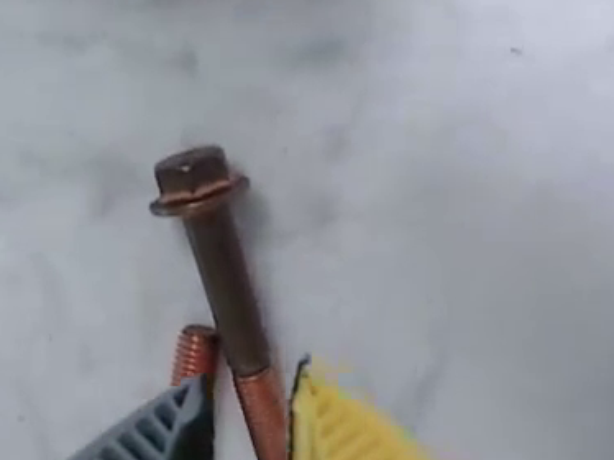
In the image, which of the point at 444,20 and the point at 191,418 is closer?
the point at 191,418

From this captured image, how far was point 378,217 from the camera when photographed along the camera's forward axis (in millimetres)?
158

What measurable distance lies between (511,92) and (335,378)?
0.231 ft

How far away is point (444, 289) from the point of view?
0.160m

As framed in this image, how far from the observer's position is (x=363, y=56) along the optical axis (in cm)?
15.2

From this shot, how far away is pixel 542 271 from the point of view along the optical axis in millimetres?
159

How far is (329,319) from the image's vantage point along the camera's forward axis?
162 mm

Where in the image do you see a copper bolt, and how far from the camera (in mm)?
(214,270), 150 mm

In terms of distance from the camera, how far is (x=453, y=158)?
0.155 meters

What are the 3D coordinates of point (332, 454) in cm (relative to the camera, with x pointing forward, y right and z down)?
(10.6, 0.4, 3.3)

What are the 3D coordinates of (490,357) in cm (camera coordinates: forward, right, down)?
(16.3, 4.0, 2.8)

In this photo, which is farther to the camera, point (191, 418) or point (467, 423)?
point (467, 423)

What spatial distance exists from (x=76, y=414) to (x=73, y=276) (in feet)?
0.110

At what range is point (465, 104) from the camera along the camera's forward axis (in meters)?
0.153

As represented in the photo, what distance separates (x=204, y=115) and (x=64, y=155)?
0.031 metres

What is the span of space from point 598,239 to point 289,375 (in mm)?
71

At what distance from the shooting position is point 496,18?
0.149m
